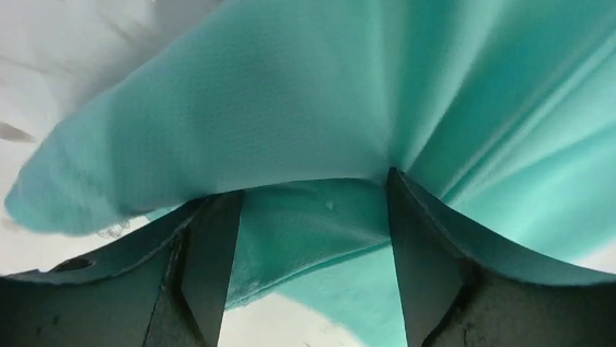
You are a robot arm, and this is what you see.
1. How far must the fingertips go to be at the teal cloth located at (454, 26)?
69 millimeters.
